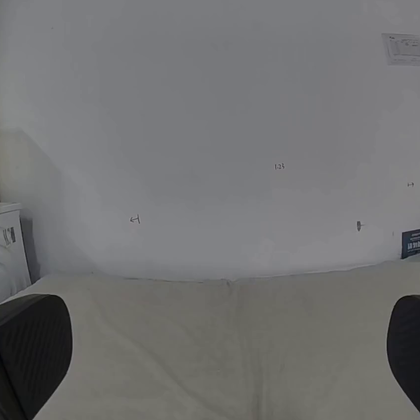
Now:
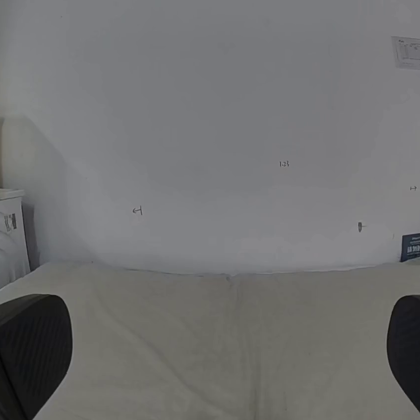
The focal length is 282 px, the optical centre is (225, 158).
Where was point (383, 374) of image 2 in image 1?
[384, 376]
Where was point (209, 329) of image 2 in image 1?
[209, 335]
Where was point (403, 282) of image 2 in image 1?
[403, 281]
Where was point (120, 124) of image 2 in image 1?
[114, 133]
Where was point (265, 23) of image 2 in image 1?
[254, 26]
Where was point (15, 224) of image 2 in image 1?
[13, 238]
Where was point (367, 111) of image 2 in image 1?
[361, 109]
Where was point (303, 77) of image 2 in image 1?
[295, 79]
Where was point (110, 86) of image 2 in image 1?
[103, 96]
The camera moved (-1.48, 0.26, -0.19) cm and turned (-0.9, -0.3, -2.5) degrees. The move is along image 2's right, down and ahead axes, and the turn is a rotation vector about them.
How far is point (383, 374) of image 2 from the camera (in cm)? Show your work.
Same point in image 1: (384, 376)
Lens distortion: too large to triangulate
Depth by eye ≈ 43.2 cm
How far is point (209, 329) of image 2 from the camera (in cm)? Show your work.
Same point in image 1: (209, 335)
Lens distortion: too large to triangulate
Depth by eye ≈ 69.1 cm
